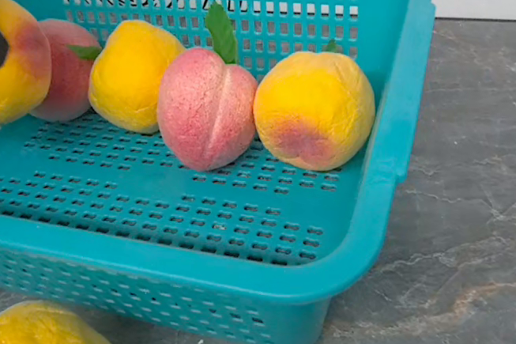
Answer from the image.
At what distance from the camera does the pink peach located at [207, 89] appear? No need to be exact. 333 millimetres
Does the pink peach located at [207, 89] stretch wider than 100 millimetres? No
